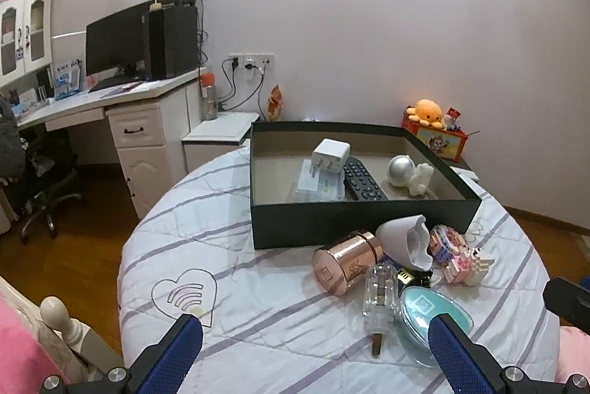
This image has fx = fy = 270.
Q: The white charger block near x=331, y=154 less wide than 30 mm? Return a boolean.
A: false
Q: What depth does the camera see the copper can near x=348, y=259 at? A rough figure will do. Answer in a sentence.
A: The distance between the lens and the copper can near x=348, y=259 is 23 cm.
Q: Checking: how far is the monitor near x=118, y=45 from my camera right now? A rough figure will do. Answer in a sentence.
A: The distance between the lens and the monitor near x=118, y=45 is 94 cm.
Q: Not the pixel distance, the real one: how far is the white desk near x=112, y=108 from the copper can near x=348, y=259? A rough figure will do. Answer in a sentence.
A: Between the white desk near x=112, y=108 and the copper can near x=348, y=259, the distance is 124 cm.
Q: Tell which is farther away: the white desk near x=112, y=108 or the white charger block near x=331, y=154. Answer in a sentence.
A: Comparing the white desk near x=112, y=108 with the white charger block near x=331, y=154, the object at greater depth is the white desk.
